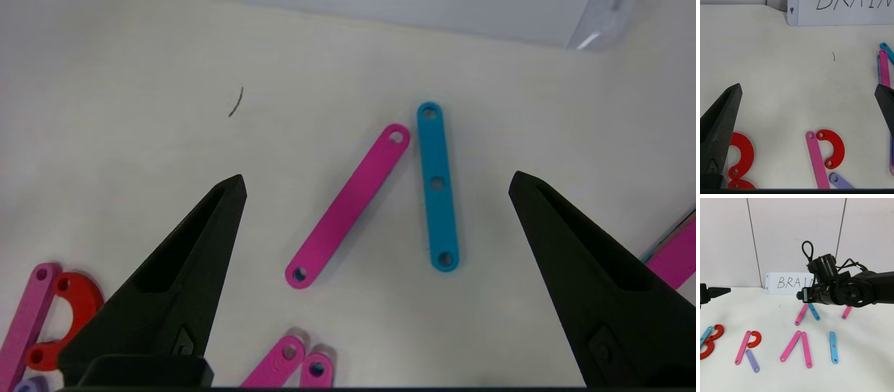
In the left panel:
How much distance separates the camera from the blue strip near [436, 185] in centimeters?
24.0
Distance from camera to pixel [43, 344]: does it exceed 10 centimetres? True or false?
True.
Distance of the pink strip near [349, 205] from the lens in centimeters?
23.4
